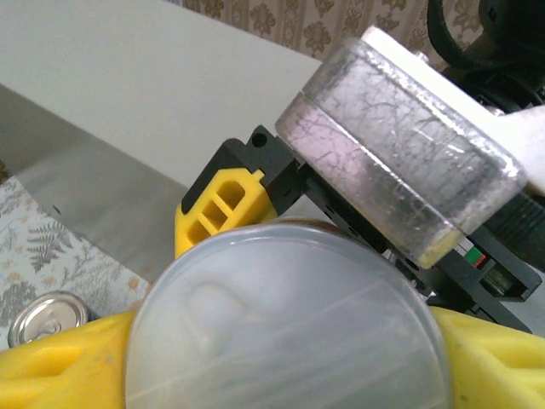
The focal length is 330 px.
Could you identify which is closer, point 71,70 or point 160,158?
point 160,158

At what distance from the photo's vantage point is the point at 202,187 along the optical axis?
0.437 feet

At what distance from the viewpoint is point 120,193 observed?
1.037 ft

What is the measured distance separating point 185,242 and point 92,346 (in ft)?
0.192

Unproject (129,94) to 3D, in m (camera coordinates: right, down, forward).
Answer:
(-0.130, -0.098, 0.292)

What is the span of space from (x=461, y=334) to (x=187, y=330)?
69 millimetres

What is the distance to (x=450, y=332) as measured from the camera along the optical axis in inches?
3.25

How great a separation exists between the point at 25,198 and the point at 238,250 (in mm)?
711

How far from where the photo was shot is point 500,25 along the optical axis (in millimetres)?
110

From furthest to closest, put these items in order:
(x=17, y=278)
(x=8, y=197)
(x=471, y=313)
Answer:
(x=8, y=197), (x=17, y=278), (x=471, y=313)

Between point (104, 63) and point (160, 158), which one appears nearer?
point (160, 158)

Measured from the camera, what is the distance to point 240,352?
0.086 meters

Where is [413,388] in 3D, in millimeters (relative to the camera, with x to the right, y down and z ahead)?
(30, 39, 70)

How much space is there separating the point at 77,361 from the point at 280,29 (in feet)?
2.771

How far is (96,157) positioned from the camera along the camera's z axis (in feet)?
0.936

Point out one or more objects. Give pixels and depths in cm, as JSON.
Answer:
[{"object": "lid", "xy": [285, 341], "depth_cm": 8.5}, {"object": "silver-topped can", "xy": [47, 317], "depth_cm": 40.2}]

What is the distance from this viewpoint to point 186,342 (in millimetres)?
88

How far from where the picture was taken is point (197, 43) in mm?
350
